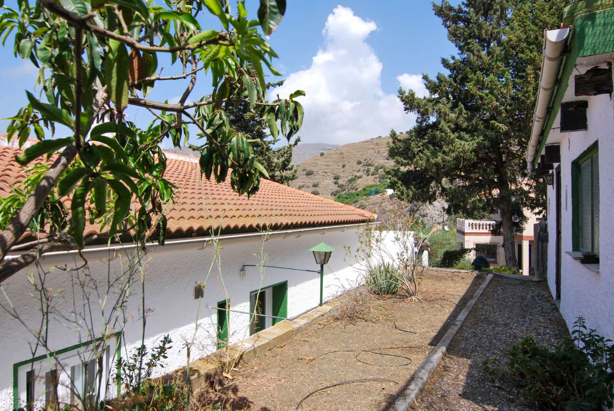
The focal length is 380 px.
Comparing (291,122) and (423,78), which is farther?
(423,78)

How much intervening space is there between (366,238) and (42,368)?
7.99 m

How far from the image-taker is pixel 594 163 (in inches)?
170

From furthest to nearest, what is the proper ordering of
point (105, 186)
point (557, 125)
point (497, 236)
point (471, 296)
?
point (497, 236), point (471, 296), point (557, 125), point (105, 186)

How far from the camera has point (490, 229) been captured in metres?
26.1

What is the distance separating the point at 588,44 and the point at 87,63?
4.01 metres

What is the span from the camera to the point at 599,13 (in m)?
2.97

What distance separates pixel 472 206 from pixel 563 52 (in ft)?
53.7

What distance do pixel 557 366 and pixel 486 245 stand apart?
29415 millimetres

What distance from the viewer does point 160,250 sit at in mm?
5211

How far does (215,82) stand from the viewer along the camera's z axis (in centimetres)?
229

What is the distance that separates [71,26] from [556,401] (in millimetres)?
4569

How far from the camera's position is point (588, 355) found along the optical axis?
3.22 meters

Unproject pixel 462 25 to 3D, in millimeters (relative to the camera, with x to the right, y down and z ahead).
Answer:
(8401, -9729, 20578)

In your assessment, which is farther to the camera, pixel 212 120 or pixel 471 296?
pixel 471 296

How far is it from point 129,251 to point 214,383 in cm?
186

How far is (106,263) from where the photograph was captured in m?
4.43

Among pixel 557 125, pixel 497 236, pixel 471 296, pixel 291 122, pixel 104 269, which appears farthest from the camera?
pixel 497 236

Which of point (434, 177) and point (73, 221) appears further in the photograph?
point (434, 177)

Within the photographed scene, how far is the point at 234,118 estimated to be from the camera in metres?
21.0

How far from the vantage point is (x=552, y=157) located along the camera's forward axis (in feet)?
22.3

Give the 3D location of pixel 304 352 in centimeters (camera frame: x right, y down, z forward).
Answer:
(-4, 213, 552)

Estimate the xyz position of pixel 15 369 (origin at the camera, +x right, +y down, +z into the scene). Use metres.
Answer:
(-2.91, 1.64, 3.80)
